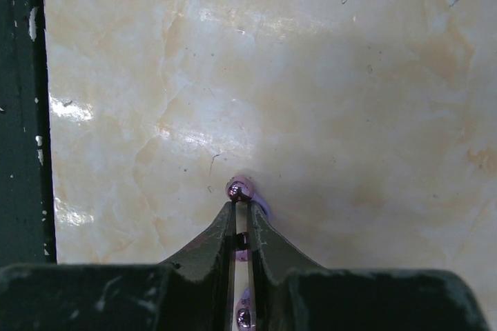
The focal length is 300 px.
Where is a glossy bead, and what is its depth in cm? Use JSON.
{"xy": [240, 186], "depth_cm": 14.5}
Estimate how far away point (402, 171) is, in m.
0.133
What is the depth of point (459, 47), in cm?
11.4
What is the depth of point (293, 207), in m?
0.148
